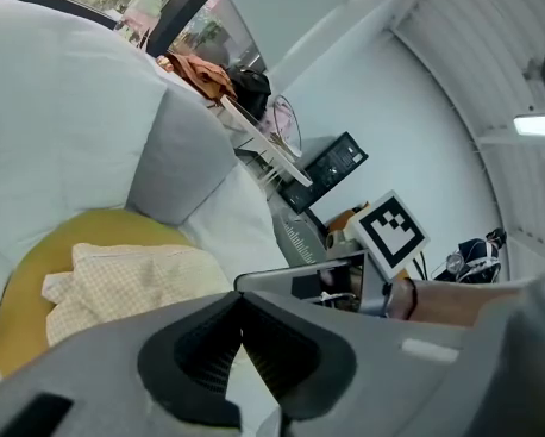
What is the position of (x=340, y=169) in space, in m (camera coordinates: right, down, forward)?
(0.805, -0.552, 2.035)

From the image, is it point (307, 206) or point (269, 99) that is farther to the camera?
point (307, 206)

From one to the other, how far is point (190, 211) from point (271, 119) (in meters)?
1.062

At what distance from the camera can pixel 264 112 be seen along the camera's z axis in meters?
1.186

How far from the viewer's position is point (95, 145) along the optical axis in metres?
0.194

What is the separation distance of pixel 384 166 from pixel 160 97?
8.968 feet

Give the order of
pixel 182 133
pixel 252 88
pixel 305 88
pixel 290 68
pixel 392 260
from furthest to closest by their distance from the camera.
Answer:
pixel 305 88, pixel 290 68, pixel 252 88, pixel 182 133, pixel 392 260

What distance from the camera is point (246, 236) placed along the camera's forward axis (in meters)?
0.448

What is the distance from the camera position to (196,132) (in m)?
0.354

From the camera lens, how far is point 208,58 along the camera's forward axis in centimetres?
95.3

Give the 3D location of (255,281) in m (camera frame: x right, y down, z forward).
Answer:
(-0.017, 0.068, 0.189)

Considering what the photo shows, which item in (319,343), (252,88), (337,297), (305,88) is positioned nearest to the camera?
(319,343)

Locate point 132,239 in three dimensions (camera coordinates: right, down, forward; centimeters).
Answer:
(-24.3, 4.3, 26.0)

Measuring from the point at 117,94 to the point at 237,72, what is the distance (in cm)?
102.1

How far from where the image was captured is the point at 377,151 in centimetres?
225.6

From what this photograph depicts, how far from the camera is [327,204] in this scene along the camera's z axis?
8.492 ft

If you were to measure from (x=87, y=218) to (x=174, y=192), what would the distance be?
18.1 centimetres

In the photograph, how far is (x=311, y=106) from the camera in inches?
86.09

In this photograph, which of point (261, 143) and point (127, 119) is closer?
point (127, 119)

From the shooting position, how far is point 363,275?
155 mm

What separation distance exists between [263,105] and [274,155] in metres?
0.752

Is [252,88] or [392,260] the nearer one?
[392,260]

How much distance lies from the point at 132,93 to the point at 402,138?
293.9 centimetres
